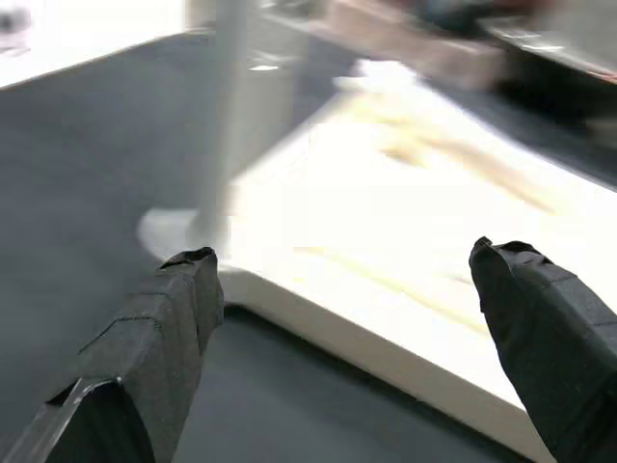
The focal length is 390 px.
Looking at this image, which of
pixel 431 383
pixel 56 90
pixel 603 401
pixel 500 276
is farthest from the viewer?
pixel 56 90

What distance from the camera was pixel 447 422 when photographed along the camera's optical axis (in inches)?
8.17

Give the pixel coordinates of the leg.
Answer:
[236, 116]

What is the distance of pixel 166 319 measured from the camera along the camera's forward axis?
7.0cm

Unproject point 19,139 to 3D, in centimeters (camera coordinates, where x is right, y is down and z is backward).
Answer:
(-21.2, -6.2, -28.4)

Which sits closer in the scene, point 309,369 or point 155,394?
point 155,394

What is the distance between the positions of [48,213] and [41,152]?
0.065 meters

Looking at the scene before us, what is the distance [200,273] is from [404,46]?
0.976 metres

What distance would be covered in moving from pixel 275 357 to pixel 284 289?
38 mm

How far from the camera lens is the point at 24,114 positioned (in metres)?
0.306

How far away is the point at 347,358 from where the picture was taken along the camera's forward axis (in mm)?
218

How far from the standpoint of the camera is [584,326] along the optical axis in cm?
6.5

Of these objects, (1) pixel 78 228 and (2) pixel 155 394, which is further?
(1) pixel 78 228

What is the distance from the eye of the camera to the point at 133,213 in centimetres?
25.9

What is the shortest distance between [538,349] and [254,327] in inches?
6.62

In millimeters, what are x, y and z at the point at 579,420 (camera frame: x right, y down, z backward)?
(46, 33, -65)

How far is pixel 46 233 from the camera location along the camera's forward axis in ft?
0.760

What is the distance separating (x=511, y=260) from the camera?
0.280 ft
